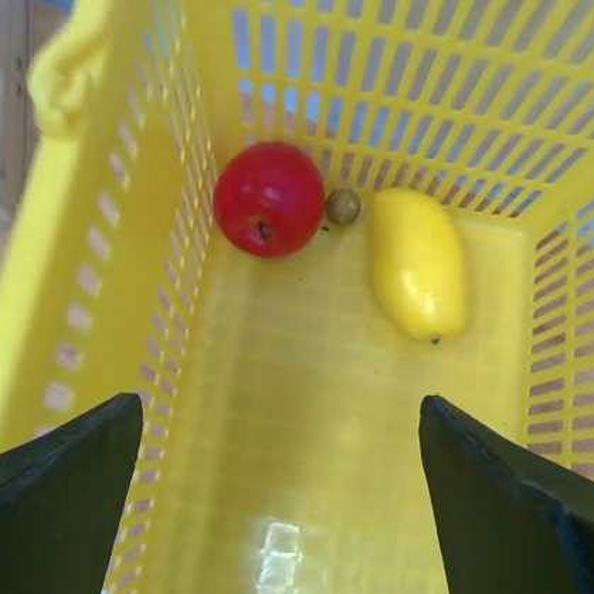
- Forward distance along the gripper's axis, fingertips to the yellow fruit at pixel column 420, row 264?
- Something like 201 mm.
- Side offset from my fingertips to the yellow fruit at pixel column 420, row 264?
- 87 mm to the right.
- How much space is there between your fingertips and the small tan fruit at pixel column 342, row 207?
- The fingertips are 300 mm from the small tan fruit at pixel column 342, row 207.
- In the direction the fingers point, how far is the red fruit at pixel column 270, row 199 ahead of the jaws?
- Estimated 222 mm.
